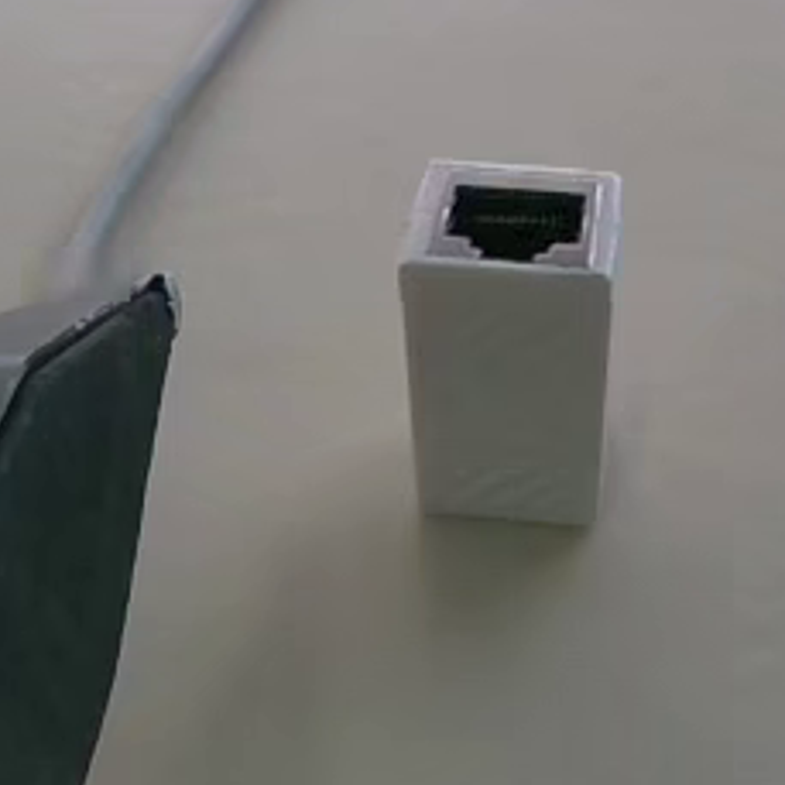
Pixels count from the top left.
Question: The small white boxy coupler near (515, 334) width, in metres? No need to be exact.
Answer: My estimate is 0.02 metres.

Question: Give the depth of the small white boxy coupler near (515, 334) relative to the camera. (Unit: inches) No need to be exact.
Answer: It's about 5 inches away.

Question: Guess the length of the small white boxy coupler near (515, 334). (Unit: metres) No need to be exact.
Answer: That's around 0.04 metres.

